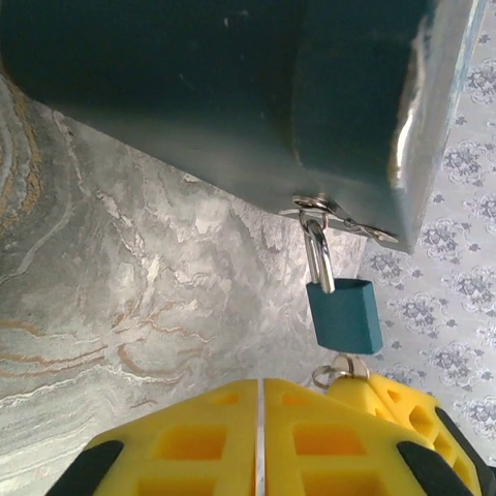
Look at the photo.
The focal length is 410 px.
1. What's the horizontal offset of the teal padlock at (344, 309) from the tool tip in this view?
Right 2.9 cm.
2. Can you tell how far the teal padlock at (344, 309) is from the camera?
Approximately 13.8 cm.
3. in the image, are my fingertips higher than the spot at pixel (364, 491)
Yes.
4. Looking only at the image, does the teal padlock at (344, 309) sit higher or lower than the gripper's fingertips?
Higher.
